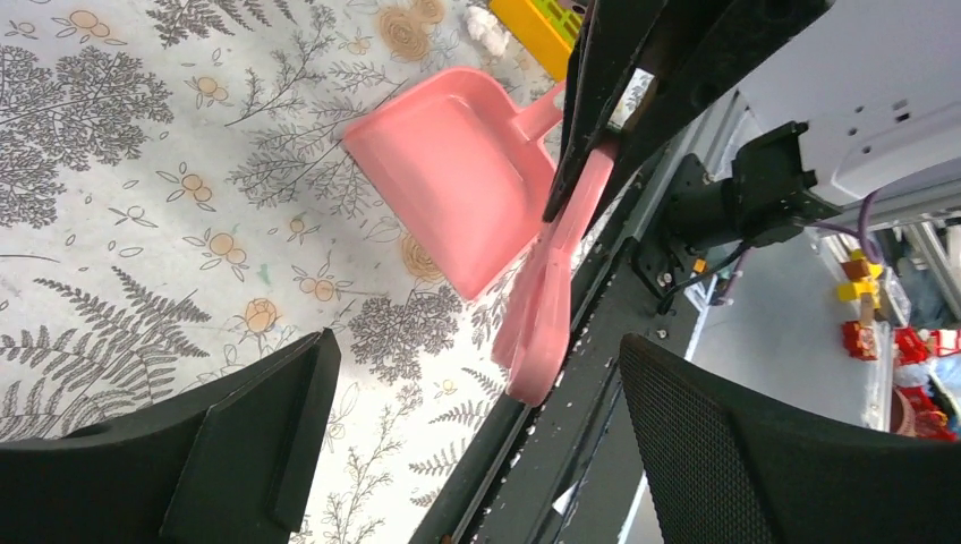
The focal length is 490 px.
Q1. With a gradient filter shading the lower part of the frame, which of the dustpan near (452, 193) or the brush near (550, 306) receives heavier shading?
A1. the brush

Q2. For an observer way out past the dustpan near (452, 193) and the brush near (550, 306), facing the camera, which would be the foreground object, the brush near (550, 306) or the dustpan near (452, 193)?
A2. the dustpan

Q3. Is it true that the brush near (550, 306) is closer to the camera than the dustpan near (452, 193)?
A3. yes

